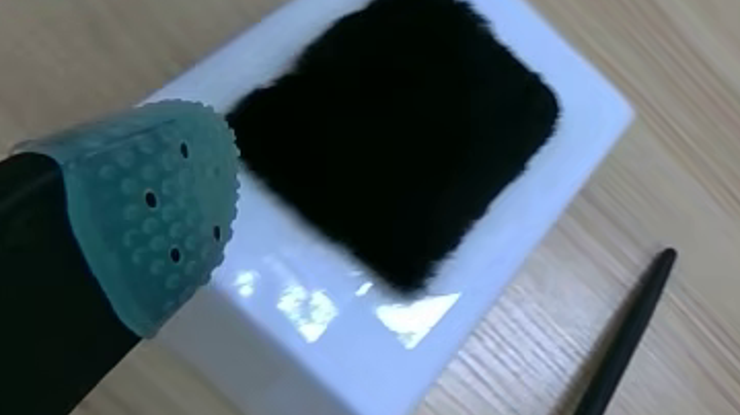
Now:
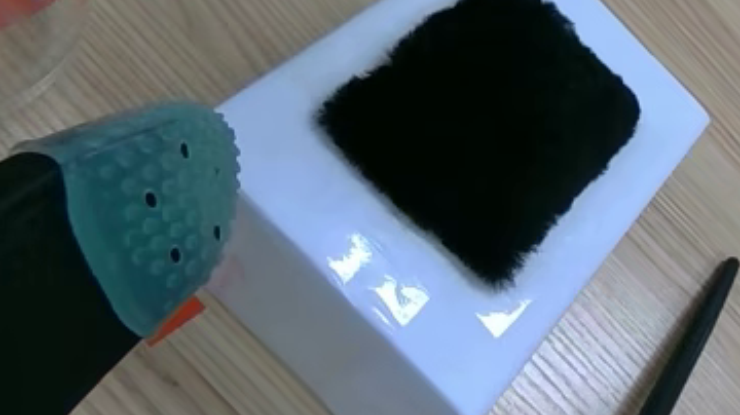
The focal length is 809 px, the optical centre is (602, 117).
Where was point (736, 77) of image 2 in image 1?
[672, 62]
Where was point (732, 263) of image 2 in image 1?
[670, 254]
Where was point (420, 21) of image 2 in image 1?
[329, 25]
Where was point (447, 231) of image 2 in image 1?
[358, 242]
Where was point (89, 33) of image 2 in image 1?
out of view
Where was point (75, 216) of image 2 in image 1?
on the gripper
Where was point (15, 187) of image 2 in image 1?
on the gripper
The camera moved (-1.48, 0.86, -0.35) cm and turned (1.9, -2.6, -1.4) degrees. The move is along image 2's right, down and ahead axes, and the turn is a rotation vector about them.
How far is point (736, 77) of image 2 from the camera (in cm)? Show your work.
In image 1: (672, 62)
Lens distortion: small
Corrected for the turn = (672, 62) rotated by (-1.9, 2.6, 1.4) degrees = (710, 91)
Disparity in x = 710 - 736 = -26 px
Pixels from centre = 710 - 602 = 108 px
Depth = (focal length * move right - pixels from centre * move ahead) / disparity = (809 * (-1.48) - 108 * (-0.35)) / (-26) = (-1197.32 - (-37.8)) / (-26) = -1159.52 / (-26) = 44.6 cm
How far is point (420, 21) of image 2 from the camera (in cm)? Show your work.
In image 1: (329, 25)
Lens distortion: small
Corrected for the turn = (329, 25) rotated by (-1.9, 2.6, 1.4) degrees = (372, 47)
Disparity in x = 372 - 420 = -48 px
Pixels from centre = 372 - 602 = -230 px
Depth = (focal length * move right - pixels from centre * move ahead) / disparity = (809 * (-1.48) - (-230) * (-0.35)) / (-48) = (-1197.32 - 80.5) / (-48) = -1277.82 / (-48) = 26.6 cm
